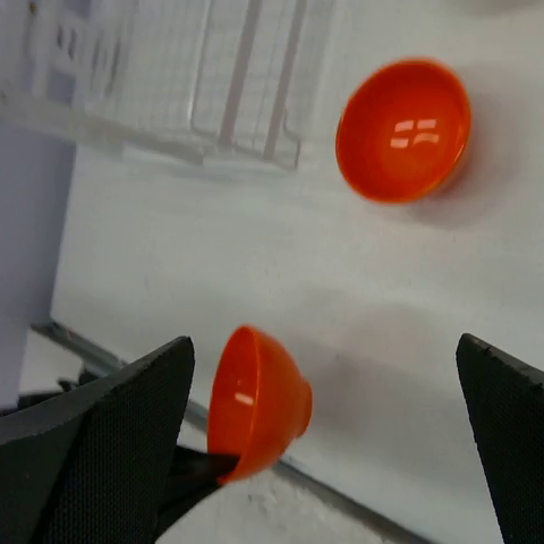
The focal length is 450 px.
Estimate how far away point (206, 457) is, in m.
0.32
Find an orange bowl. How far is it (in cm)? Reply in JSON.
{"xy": [405, 125], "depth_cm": 36.6}
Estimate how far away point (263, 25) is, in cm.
50.3
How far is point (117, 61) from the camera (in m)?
0.67
